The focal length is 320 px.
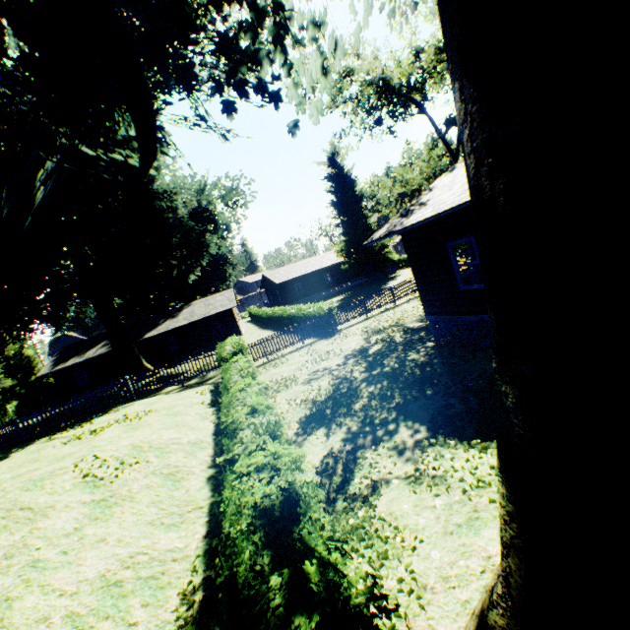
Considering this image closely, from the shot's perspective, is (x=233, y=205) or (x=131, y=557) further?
(x=233, y=205)

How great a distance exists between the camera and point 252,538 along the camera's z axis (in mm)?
3359

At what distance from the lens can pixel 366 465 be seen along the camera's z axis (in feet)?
21.3

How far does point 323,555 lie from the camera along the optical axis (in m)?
2.80

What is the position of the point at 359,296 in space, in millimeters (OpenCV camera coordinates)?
(4968, -2020, 34938)

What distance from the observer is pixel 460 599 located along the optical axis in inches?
125

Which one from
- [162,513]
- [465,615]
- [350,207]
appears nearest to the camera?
[465,615]

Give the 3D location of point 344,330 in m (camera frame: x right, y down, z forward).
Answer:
(1.86, 0.98, 20.19)

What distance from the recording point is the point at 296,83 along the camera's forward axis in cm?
775

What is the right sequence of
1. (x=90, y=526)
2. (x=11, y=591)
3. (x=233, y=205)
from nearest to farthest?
(x=11, y=591) < (x=90, y=526) < (x=233, y=205)

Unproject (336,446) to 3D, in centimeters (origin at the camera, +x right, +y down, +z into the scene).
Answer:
(51, 315, 755)

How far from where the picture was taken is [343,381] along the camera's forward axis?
1155 cm

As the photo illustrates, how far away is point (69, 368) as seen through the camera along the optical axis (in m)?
34.1

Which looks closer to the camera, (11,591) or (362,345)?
(11,591)

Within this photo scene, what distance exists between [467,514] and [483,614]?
7.64ft

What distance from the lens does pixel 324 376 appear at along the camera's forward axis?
12812 millimetres

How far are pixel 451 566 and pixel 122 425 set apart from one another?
36.1ft

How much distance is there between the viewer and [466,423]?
21.9ft

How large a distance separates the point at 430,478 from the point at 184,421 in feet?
28.6

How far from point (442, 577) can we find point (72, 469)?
8.39 m

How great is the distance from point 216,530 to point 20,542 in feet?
11.0

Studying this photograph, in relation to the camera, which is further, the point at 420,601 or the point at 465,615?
the point at 420,601

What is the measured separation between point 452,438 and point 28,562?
7.76 m
